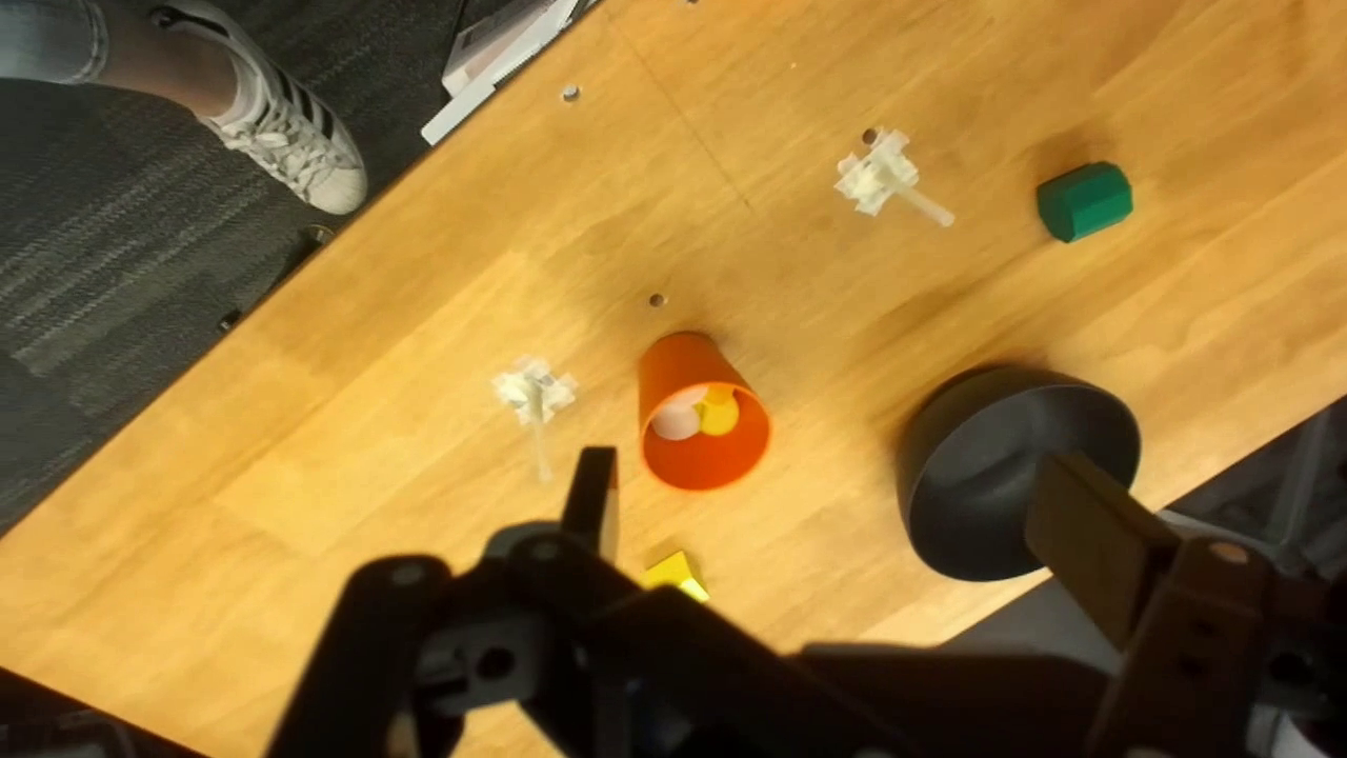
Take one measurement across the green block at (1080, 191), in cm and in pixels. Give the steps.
Real size ≈ 3.9 cm
Edge pixels: (1072, 170), (1097, 231)
Size in pixels = √((1097 - 1072)² + (231 - 170)²) = 66 px
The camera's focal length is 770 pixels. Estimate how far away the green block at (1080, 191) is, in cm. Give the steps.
Depth = focal length × real size / size in pixels = 770 × 3.9 / 66 = 45.5 cm
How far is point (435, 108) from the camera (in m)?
1.090
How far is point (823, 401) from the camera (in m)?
0.547
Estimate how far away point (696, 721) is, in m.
0.080
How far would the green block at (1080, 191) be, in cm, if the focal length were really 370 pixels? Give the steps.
Depth = focal length × real size / size in pixels = 370 × 3.9 / 66 = 21.9 cm
